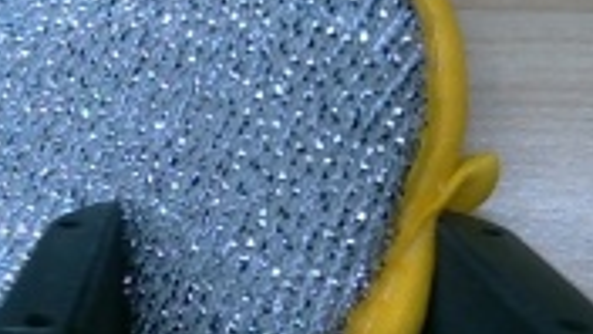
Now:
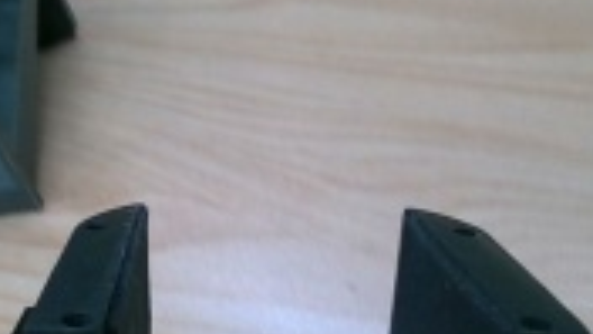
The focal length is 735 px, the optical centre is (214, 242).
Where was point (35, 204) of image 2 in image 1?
out of view
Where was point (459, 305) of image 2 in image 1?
on the gripper
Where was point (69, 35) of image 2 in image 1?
out of view
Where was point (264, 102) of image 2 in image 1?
out of view
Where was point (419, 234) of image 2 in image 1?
on the gripper
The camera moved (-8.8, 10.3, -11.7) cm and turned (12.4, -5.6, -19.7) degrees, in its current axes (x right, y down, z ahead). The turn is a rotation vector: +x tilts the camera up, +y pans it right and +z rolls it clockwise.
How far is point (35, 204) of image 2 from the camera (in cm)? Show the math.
Same point in image 1: out of view, so can't triangulate
Depth by eye ≈ 24.2 cm
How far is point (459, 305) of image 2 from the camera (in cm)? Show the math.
Same point in image 1: it moves with the camera, so can't triangulate
Depth by eye ≈ 8.5 cm
